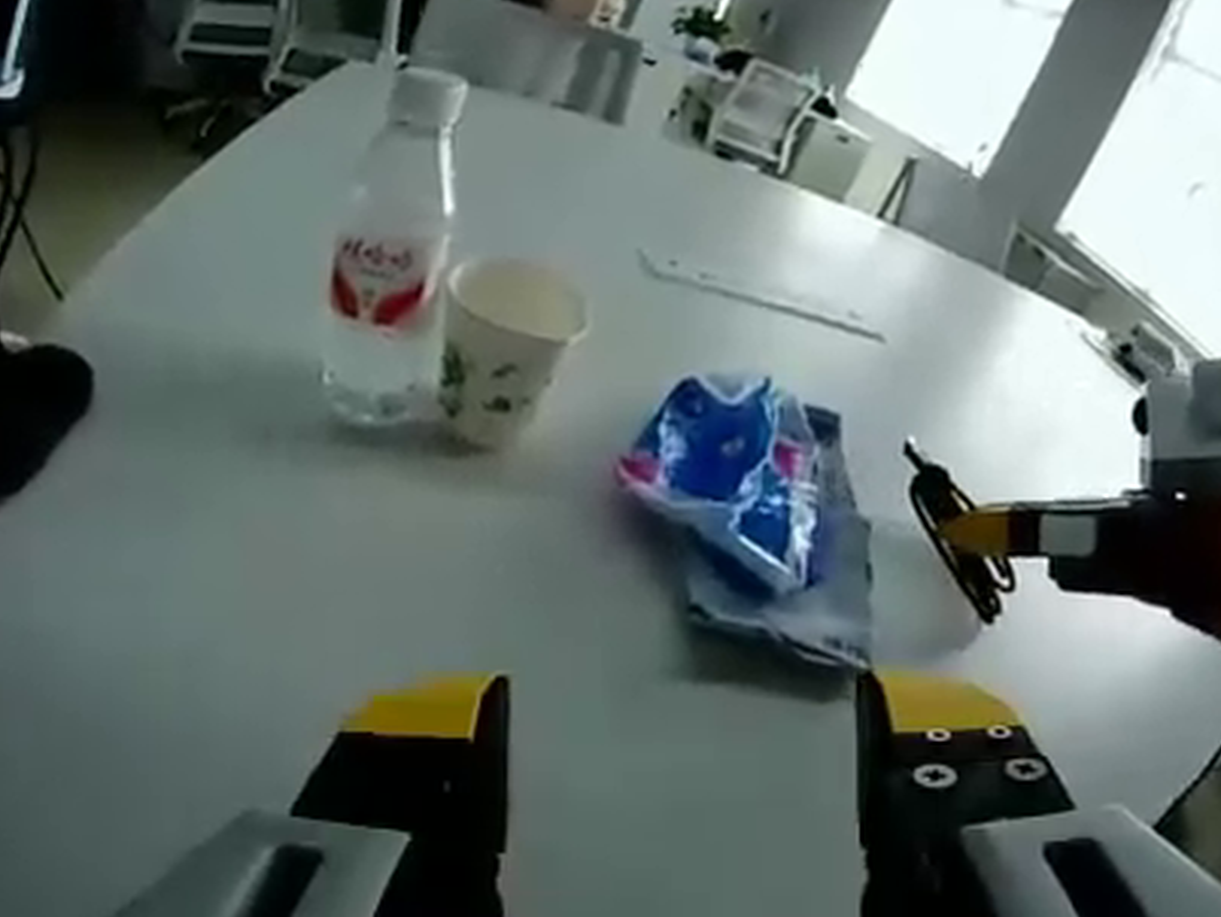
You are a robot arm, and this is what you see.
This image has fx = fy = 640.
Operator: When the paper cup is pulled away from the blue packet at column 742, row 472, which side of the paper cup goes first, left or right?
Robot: left
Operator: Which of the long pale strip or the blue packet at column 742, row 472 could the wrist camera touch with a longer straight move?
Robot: the long pale strip
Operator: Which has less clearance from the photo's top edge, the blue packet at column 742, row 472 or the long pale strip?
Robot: the long pale strip
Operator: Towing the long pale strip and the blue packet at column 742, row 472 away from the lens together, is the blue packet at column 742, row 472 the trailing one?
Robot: yes
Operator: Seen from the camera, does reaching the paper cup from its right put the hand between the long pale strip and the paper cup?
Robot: yes
